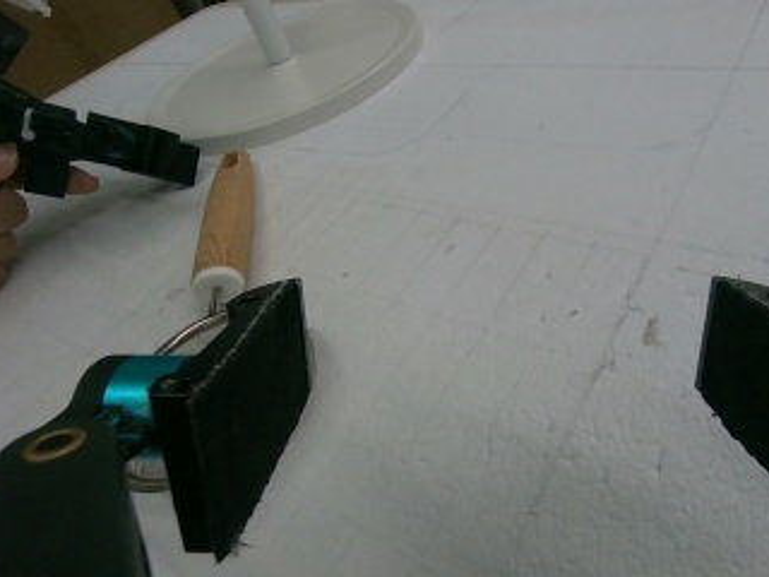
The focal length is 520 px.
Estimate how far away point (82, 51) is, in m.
1.70
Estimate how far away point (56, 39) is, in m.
1.64
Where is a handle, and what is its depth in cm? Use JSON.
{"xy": [224, 236], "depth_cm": 22.1}
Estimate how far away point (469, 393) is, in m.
0.16
